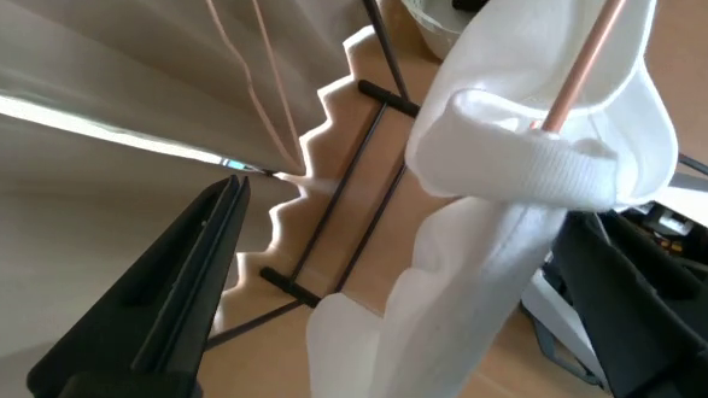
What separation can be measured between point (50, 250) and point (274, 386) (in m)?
0.919

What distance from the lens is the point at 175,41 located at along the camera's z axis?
65.7 centimetres

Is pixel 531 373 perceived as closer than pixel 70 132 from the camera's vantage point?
No

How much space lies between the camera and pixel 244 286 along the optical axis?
140.3cm

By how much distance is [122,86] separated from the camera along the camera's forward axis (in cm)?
61.3

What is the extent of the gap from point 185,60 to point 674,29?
4.424ft

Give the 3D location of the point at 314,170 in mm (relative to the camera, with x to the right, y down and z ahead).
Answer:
(-139, -100, 1389)

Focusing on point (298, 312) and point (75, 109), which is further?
point (298, 312)

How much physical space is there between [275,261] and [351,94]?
25.46 inches

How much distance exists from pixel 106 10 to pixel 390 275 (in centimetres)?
100.3

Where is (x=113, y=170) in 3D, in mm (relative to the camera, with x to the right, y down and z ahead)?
(-415, -49, 682)

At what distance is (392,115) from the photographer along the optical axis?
4.373ft

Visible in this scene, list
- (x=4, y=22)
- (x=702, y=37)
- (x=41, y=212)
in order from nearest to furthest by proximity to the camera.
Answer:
(x=4, y=22), (x=41, y=212), (x=702, y=37)

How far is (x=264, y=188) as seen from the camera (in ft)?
3.917

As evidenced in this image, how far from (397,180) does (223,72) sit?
0.672 meters

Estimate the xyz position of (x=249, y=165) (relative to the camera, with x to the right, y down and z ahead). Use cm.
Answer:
(-27.9, -8.8, 105.0)

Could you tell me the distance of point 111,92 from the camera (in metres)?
0.602

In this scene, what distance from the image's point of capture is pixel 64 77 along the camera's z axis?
1.737 feet

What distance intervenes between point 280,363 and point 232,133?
0.832m

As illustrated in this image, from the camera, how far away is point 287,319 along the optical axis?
1.342 m

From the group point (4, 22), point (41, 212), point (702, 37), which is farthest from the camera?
point (702, 37)

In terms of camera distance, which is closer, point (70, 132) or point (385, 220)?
point (70, 132)

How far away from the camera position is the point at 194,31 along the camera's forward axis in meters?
0.681
